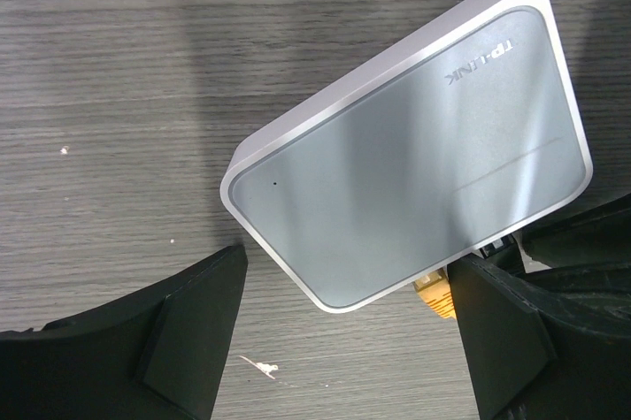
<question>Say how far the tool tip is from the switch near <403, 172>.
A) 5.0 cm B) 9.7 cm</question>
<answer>A</answer>
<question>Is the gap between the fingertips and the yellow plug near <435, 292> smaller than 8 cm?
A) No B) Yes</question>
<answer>B</answer>
